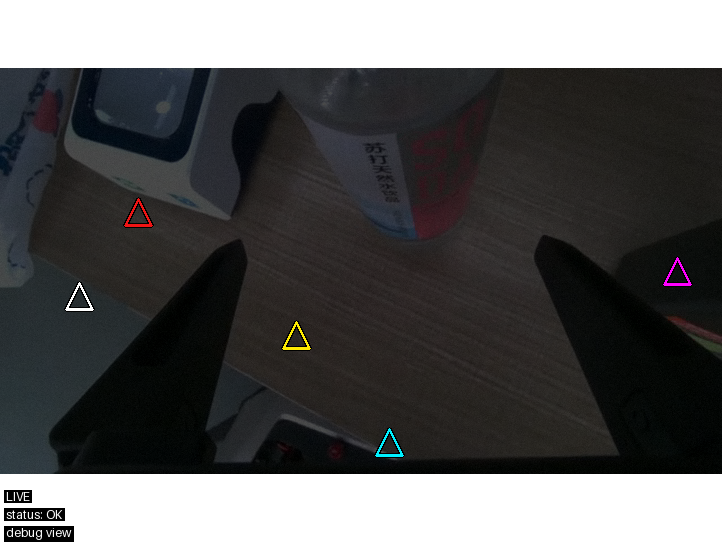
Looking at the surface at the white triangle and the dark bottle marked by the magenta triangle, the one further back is the surface at the white triangle.
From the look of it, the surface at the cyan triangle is 21 centimetres from the camera.
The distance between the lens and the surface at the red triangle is 26 centimetres.
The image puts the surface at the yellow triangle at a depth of 23 centimetres.
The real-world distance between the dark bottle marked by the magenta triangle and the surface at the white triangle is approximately 132 centimetres.
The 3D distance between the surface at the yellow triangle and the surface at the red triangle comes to 15 centimetres.
